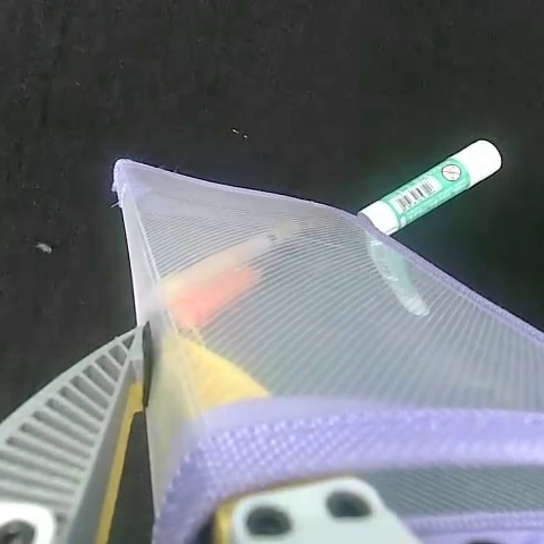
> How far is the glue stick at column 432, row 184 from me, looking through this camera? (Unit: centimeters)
approximately 29.2 centimeters
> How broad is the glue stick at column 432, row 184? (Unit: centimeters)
approximately 2.0 centimeters
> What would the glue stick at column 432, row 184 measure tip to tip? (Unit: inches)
approximately 3.3 inches
